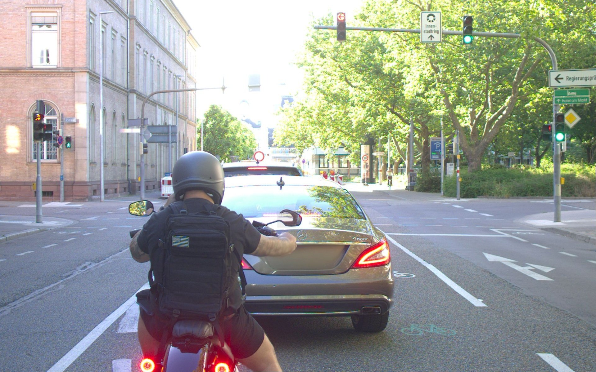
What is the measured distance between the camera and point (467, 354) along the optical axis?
884cm

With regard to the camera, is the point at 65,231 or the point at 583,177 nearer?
the point at 65,231

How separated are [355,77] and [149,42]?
18837mm

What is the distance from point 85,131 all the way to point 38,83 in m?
3.08

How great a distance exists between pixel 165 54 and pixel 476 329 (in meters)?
62.6

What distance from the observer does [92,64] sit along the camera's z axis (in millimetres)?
48266

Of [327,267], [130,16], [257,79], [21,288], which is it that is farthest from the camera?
[130,16]

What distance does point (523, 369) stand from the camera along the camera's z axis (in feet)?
26.7

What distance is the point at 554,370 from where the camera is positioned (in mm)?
8088

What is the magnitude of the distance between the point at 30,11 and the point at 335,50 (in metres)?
29.7

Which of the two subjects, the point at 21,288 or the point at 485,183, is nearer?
the point at 21,288

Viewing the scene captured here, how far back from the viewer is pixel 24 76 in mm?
48316

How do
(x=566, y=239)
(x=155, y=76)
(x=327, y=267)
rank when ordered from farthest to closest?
(x=155, y=76), (x=566, y=239), (x=327, y=267)

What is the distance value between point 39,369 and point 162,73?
6256 centimetres

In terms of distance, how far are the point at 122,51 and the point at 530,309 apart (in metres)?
45.8

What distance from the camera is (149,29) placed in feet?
207

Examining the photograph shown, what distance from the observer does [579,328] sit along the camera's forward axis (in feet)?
34.1

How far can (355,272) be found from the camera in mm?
8633

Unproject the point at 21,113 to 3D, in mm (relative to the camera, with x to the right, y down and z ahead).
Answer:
(-12449, -3091, 48319)

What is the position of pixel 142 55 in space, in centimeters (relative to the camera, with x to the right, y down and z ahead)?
(-874, -716, 6069)

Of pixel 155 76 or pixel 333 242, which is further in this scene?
pixel 155 76

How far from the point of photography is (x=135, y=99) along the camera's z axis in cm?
5965

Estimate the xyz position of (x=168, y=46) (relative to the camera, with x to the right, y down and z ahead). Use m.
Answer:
(-8.67, -9.15, 72.28)
